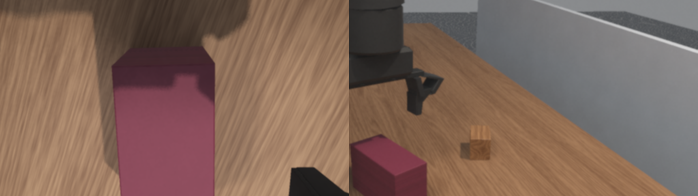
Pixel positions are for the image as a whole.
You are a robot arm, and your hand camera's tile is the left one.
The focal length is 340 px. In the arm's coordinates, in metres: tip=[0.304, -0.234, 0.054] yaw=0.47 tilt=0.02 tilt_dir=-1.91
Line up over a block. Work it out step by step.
Block: pixel (166, 137)
Where the gripper would land: (144, 149)
Offset right in the image ≈ 0.009 m
Offset up in the image ≈ 0.005 m
Image right, in the arm's axes = (cos(yaw), sin(yaw)) = (cos(0.47), sin(0.47)) = (0.892, 0.453)
Image up, in the arm's axes = (-sin(yaw), cos(yaw)) = (-0.453, 0.892)
Move = offset right · image right + offset up · image up = 0.009 · (0.892, 0.453) + 0.005 · (-0.453, 0.892) = (0.006, 0.009) m
Target = tip + move = (0.304, -0.234) + (0.006, 0.009) = (0.310, -0.225) m
Distance to move = √(0.006² + 0.009²) = 0.011 m
Lined up before moving (within 0.02 m)? 0.011 < 0.02, so yes
